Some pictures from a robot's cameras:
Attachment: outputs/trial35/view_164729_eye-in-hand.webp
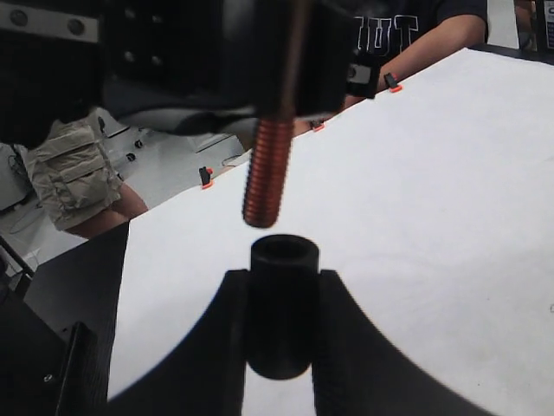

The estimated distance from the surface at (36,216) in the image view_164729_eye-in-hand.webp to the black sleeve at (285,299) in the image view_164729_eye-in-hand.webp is 366 centimeters.
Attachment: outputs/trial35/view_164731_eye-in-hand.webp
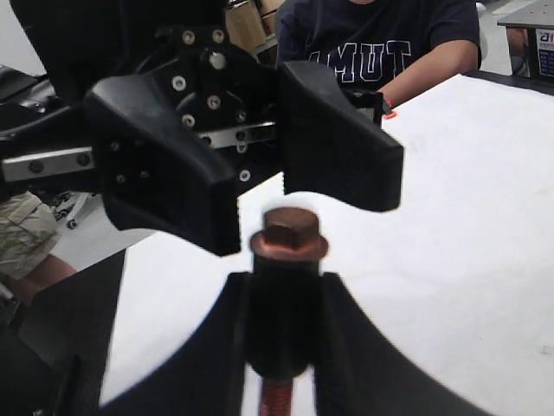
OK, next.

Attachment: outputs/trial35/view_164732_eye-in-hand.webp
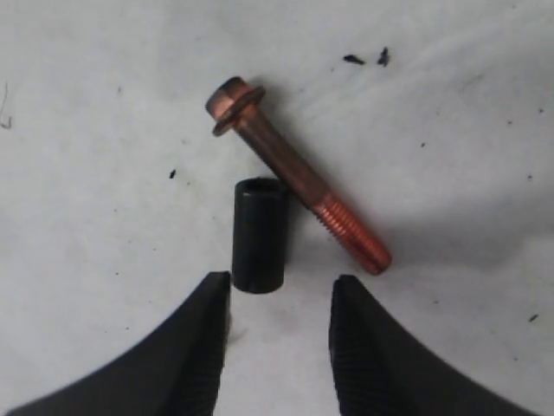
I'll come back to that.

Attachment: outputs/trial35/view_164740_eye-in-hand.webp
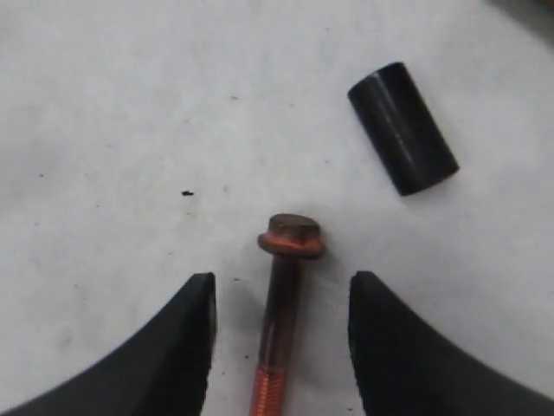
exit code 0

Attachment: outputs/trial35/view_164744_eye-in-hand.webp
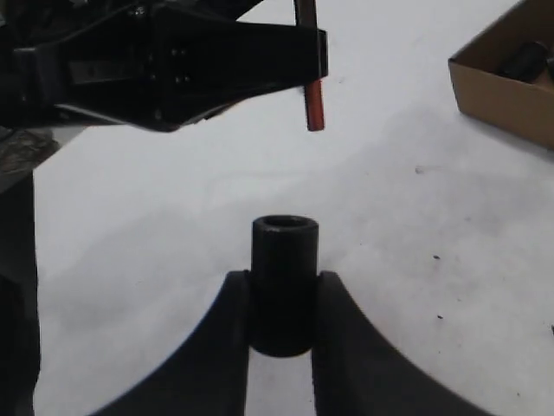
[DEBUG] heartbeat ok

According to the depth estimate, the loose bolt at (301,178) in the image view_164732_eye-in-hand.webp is 13 centimeters from the camera.
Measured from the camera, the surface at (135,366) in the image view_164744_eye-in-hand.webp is 32 centimeters away.
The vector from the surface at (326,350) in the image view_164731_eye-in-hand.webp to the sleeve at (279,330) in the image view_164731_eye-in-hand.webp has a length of 2 centimeters.
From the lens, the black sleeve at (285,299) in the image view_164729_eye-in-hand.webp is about 10 centimeters away.
